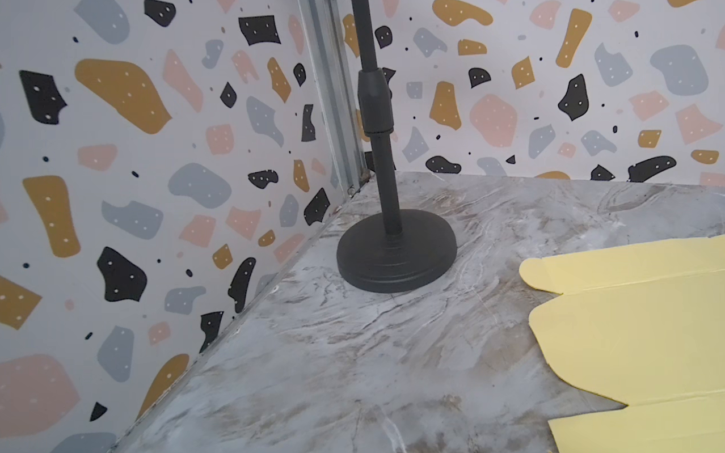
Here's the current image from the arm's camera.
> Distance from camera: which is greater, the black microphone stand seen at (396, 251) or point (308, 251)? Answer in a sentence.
Between the black microphone stand seen at (396, 251) and point (308, 251), the object deeper in the scene is point (308, 251).
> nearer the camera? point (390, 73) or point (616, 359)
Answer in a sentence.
Between point (616, 359) and point (390, 73), the nearer to the camera turns out to be point (616, 359).
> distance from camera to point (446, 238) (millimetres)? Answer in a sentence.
In this image, the depth of point (446, 238) is roughly 355 millimeters.
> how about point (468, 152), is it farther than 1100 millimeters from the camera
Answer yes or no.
No.
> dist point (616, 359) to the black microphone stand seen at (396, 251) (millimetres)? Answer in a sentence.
The 3D distance between point (616, 359) and the black microphone stand seen at (396, 251) comes to 192 millimeters.
